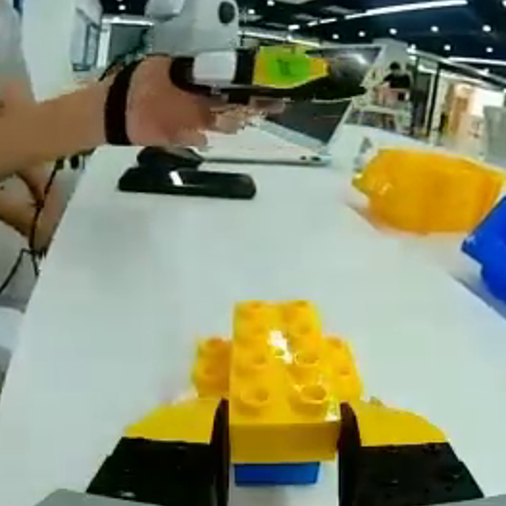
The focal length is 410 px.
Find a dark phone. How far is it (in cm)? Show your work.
Location: (149, 179)
Edge pixels: (122, 178), (254, 187)
Span in pixels = sqrt((254 - 122)^2 + (187 - 178)^2) = 132 px
Actual span ≈ 16.5 cm
Depth = focal length * actual span / span in pixels = 410 * 16.5 / 132 = 51.2 cm
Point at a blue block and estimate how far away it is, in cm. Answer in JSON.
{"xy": [251, 476], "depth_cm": 13.0}
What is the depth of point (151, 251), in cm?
32.3
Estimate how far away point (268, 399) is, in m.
0.104
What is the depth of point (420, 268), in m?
0.358
